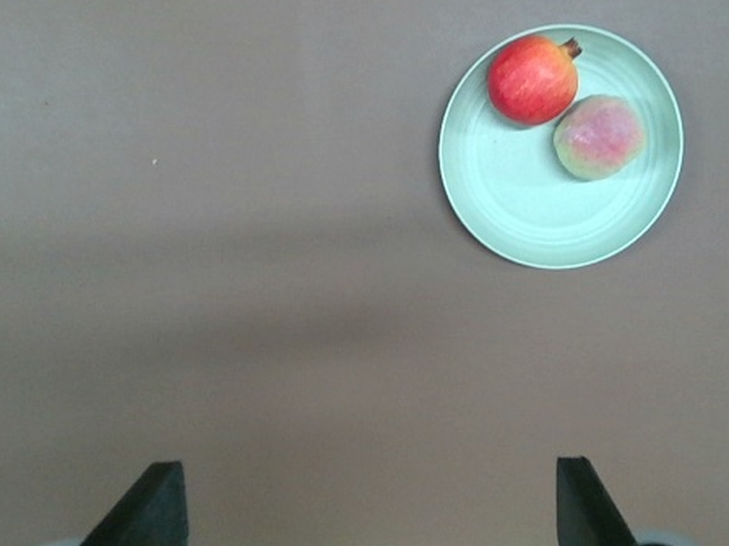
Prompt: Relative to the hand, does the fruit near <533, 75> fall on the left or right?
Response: Right

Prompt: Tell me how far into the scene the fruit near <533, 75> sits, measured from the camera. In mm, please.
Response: 530mm

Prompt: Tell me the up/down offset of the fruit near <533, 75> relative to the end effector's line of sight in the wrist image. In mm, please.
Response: 155mm up

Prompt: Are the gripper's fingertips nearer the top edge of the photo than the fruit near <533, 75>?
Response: No

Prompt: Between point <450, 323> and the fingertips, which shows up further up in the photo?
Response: Point <450, 323>

